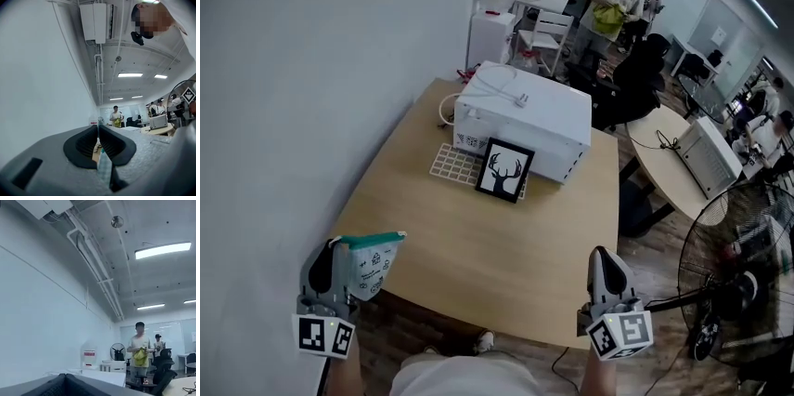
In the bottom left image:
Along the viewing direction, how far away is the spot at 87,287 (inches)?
108.9 in
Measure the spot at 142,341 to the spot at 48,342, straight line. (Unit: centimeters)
195.8 cm
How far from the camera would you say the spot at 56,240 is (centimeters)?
188.5 cm
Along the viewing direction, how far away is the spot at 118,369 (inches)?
88.5 in
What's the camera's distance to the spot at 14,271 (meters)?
0.829 m
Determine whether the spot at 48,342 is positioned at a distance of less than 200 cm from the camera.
yes
